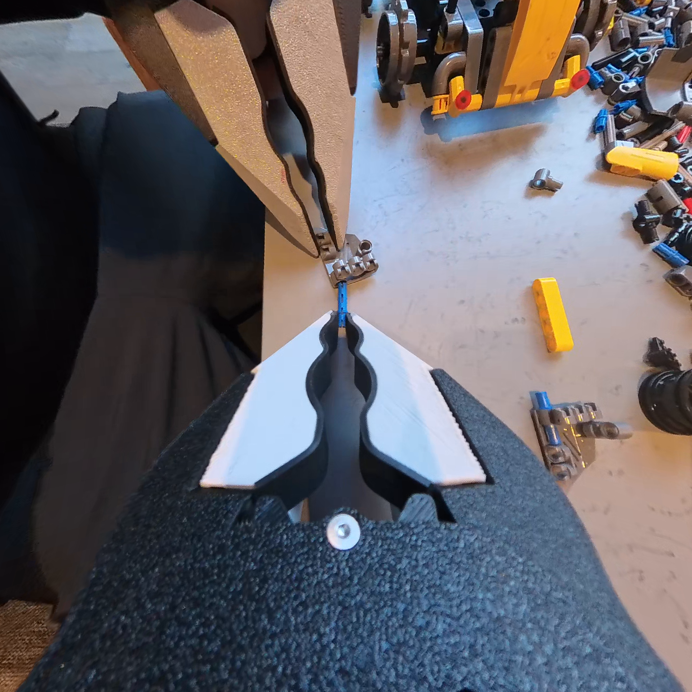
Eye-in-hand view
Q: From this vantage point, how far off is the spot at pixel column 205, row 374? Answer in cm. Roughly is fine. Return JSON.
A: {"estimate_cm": 23}
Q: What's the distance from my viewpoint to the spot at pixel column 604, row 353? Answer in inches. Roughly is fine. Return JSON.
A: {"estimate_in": 6}
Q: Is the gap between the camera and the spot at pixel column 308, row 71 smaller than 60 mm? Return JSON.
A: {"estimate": false}
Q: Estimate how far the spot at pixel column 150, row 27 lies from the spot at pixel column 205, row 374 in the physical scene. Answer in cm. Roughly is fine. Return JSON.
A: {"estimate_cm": 19}
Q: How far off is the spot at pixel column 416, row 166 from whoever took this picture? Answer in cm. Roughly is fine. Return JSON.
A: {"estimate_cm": 18}
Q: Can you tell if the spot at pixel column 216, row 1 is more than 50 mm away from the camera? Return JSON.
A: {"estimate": true}
